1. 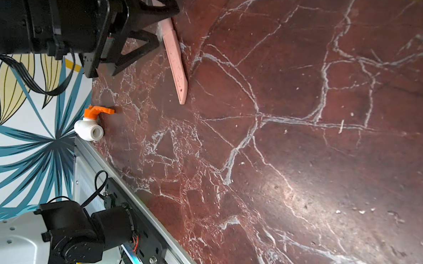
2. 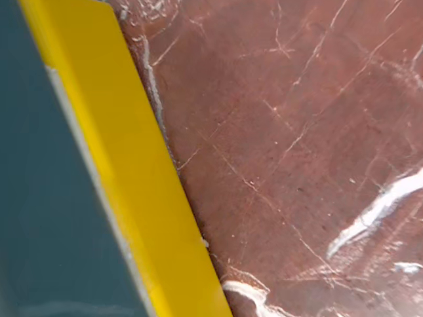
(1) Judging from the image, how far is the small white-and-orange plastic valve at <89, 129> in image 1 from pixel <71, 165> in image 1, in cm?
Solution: 23.6
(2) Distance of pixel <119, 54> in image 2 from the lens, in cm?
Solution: 24.6
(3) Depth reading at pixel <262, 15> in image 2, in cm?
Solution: 24.0
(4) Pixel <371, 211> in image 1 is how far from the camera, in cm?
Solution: 18.5
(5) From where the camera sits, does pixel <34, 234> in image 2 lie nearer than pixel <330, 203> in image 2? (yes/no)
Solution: Yes.
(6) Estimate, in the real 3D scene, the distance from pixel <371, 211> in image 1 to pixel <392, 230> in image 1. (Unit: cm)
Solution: 1.5
